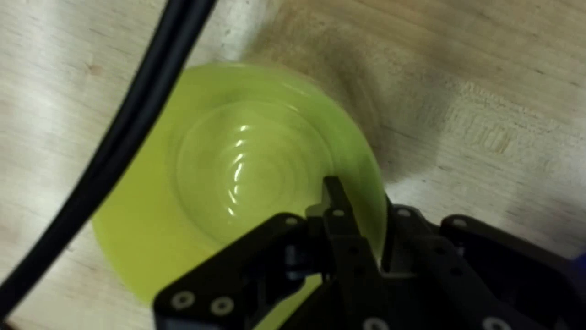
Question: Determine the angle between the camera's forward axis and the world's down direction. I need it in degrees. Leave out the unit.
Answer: 19

